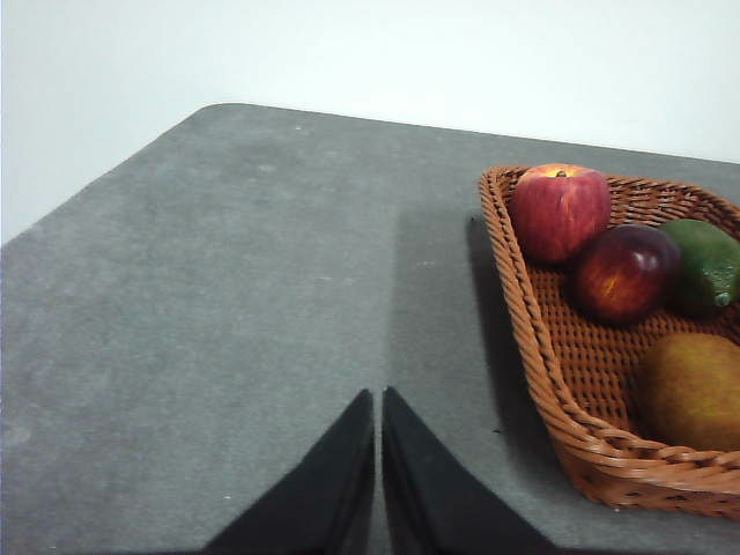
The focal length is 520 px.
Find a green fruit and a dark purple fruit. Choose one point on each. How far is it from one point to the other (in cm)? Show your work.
Green fruit: at (705, 264), depth ≈ 33.1 cm
Dark purple fruit: at (624, 272), depth ≈ 31.2 cm
Difference across the image ≈ 6.0 cm
Depth difference = 33.1 − 31.2 = 1.9 cm
Distance = √(difference across the image² + depth difference²) = √(6.0² + 1.9²) = 6.3 cm
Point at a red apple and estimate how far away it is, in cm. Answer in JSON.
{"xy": [561, 211], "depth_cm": 35.6}
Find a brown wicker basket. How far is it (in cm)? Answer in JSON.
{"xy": [544, 383], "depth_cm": 21.2}
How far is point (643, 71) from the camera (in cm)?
66.0
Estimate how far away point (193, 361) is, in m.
0.289
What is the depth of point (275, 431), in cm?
25.4
